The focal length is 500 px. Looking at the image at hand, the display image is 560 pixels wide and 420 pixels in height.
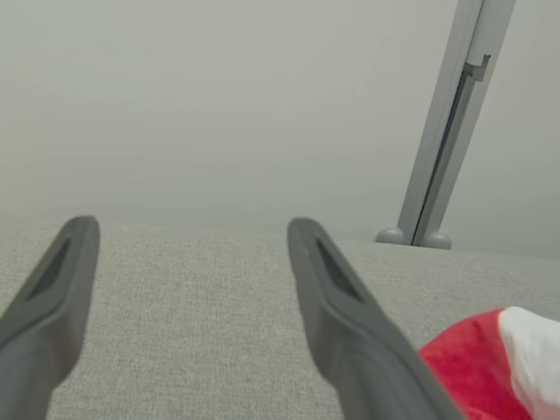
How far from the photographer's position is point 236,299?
354 mm

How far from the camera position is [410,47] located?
2.224 ft

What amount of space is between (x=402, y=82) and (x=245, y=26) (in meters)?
0.225

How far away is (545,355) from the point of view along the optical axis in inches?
10.05

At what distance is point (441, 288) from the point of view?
40.6 centimetres

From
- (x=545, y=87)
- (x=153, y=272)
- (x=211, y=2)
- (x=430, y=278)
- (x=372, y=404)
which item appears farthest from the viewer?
(x=545, y=87)

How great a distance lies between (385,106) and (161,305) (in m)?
0.485

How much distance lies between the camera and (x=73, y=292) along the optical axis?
80 mm

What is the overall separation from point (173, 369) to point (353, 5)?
0.532 m

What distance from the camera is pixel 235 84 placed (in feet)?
2.250

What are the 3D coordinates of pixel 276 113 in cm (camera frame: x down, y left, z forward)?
(-13.7, 0.6, 70.6)

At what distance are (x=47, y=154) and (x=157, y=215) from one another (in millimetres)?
193

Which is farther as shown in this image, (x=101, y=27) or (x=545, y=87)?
(x=545, y=87)

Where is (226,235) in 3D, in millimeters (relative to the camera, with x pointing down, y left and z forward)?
(23, 48, 447)

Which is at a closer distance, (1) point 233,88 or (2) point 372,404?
(2) point 372,404

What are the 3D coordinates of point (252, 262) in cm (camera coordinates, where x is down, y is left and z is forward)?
(4.3, 2.3, 41.0)

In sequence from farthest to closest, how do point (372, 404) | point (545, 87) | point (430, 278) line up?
point (545, 87)
point (430, 278)
point (372, 404)

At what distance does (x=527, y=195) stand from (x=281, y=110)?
0.386 m

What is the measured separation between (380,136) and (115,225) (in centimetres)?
42.6

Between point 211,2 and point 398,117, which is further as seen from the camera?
point 398,117

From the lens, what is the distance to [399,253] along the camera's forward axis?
0.461m

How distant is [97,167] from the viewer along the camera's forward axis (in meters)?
0.730

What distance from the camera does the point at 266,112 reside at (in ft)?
2.314
